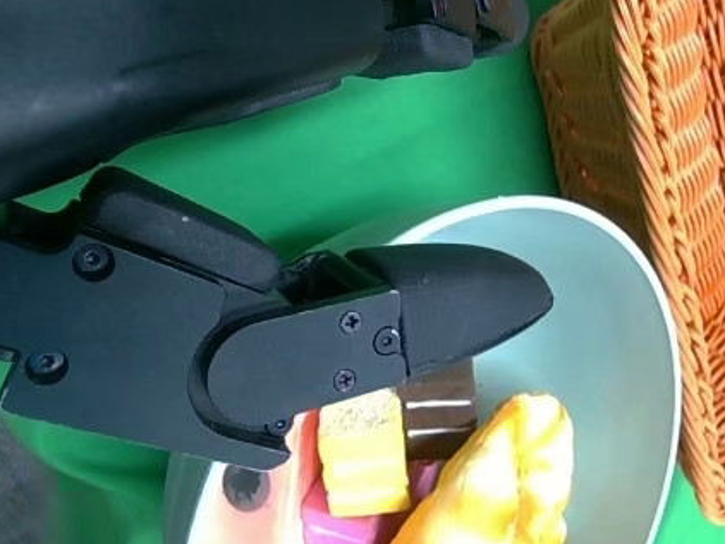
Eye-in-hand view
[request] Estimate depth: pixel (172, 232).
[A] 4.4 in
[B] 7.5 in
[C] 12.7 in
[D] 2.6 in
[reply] [A]
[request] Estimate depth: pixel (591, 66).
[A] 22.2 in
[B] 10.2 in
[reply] [B]
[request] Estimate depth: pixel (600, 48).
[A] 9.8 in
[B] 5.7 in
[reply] [A]
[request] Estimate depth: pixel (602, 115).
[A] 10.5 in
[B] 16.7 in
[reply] [A]
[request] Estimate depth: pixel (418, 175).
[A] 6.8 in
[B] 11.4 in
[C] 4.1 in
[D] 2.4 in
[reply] [B]
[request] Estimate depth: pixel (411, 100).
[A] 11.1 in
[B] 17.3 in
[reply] [A]
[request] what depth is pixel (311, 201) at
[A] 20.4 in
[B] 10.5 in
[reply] [B]
